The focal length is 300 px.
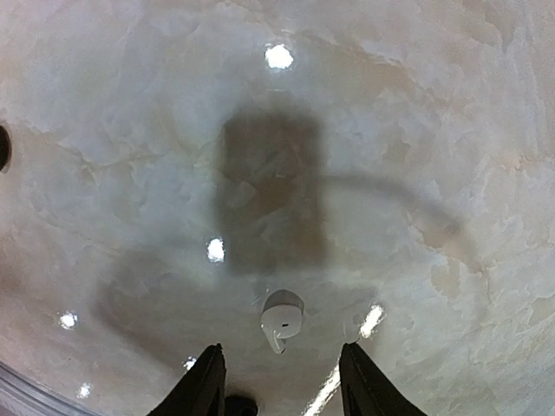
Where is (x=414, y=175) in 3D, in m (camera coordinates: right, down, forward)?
(0.055, -0.013, 0.111)

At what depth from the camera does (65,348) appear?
0.144 m

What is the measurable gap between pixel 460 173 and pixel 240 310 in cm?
11.7

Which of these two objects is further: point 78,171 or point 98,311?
point 98,311

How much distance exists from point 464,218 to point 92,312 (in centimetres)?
19.5

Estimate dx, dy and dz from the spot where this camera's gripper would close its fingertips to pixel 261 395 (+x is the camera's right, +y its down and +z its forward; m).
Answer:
(-0.012, 0.061, 0.060)

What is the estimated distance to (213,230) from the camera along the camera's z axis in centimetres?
11.8

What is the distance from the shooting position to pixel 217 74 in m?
0.098

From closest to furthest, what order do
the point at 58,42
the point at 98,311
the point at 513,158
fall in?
the point at 58,42 → the point at 513,158 → the point at 98,311

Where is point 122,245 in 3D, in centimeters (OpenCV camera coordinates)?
(-7.0, 1.7, 11.9)

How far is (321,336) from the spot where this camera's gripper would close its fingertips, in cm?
5.0

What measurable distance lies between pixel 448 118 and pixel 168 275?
138mm

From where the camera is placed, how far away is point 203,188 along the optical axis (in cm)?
11.2

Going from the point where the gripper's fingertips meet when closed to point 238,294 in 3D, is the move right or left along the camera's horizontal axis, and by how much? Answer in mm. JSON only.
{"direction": "left", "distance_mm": 19}

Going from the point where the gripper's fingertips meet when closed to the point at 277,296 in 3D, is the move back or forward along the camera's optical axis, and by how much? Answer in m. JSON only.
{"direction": "forward", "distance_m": 0.035}

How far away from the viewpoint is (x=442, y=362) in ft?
0.493

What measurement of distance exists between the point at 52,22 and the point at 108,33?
0.112ft

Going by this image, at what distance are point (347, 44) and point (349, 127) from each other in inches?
1.24

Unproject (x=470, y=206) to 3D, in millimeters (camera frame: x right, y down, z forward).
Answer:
(88, 0, 116)

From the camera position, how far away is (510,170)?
111mm

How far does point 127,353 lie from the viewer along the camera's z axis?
0.142 meters

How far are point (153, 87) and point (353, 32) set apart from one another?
3.03 inches

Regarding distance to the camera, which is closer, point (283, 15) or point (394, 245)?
point (283, 15)

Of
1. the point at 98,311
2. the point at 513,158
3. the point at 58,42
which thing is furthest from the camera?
the point at 98,311

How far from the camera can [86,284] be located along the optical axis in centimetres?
12.6

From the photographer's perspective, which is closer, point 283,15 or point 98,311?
point 283,15

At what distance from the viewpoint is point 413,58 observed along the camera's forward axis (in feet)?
0.315
